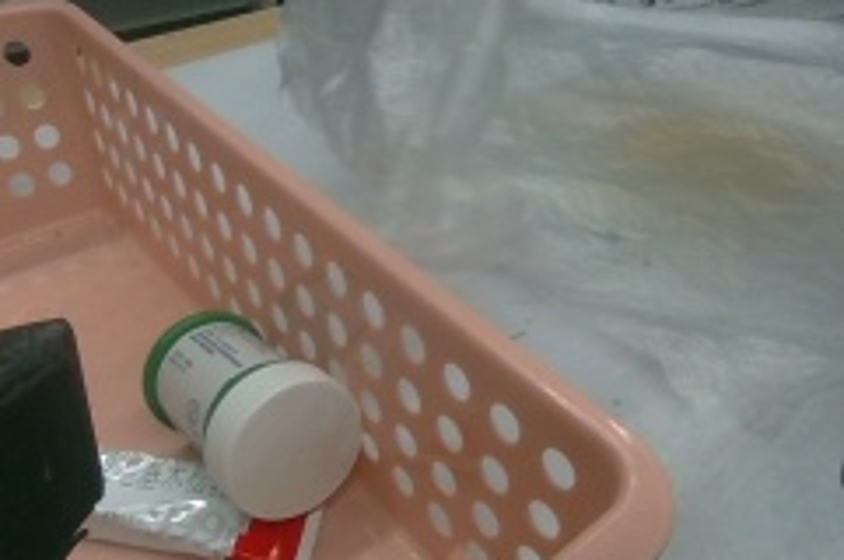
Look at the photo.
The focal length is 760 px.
1. In the real world, how long is the small white jar at (257, 404)?
It's 65 mm long.
2. Give your best guess for how wide the small white jar at (257, 404) is.
Something like 34 mm.
3. Range to the pink perforated basket?
The pink perforated basket sits about 309 mm away.
4. Please tell me the depth of the small white jar at (257, 404) as seen from the camera.
Estimated at 182 mm.
